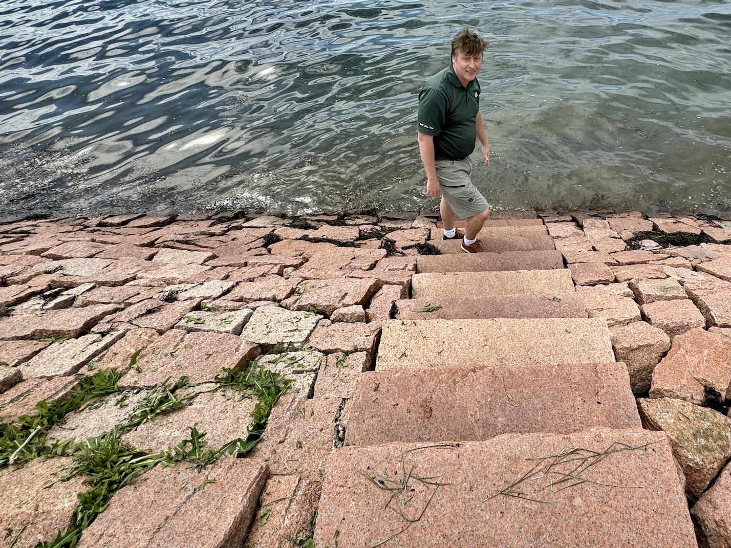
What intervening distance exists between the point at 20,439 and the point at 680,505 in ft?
8.26

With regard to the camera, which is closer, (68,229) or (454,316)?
(454,316)

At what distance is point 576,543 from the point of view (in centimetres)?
133

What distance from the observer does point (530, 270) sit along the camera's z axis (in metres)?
3.38

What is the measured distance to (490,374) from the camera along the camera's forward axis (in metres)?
2.00

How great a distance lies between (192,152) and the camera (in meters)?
8.40

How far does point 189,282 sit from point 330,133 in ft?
17.7

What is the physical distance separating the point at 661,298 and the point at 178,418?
2801 mm

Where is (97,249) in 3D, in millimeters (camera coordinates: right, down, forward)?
(-2621, -240, 4622)

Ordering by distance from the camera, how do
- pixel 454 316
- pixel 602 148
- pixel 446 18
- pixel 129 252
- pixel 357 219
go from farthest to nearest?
pixel 446 18, pixel 602 148, pixel 357 219, pixel 129 252, pixel 454 316

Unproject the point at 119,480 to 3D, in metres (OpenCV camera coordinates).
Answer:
(-0.95, 0.80, 1.83)

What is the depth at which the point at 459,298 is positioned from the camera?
301 centimetres

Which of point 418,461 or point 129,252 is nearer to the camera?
point 418,461

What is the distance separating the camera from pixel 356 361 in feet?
8.15

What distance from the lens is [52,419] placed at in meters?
2.23

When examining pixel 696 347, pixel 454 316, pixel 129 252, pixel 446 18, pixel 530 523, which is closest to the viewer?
pixel 530 523

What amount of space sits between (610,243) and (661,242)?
48cm

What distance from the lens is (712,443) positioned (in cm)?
172

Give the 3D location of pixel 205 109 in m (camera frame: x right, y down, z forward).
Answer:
(-3.29, -3.38, 9.73)

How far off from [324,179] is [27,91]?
9106 mm

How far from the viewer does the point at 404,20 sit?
13.2 m

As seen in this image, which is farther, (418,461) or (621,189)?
(621,189)

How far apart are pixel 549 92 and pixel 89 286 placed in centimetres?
826
